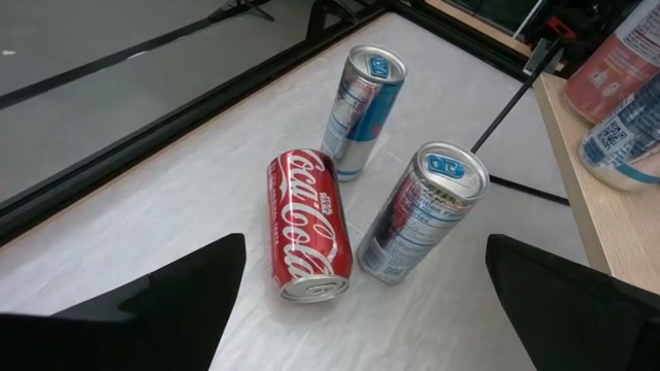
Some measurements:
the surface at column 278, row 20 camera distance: 211.7 centimeters
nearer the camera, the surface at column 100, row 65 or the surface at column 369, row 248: the surface at column 369, row 248
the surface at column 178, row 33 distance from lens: 181.8 centimeters
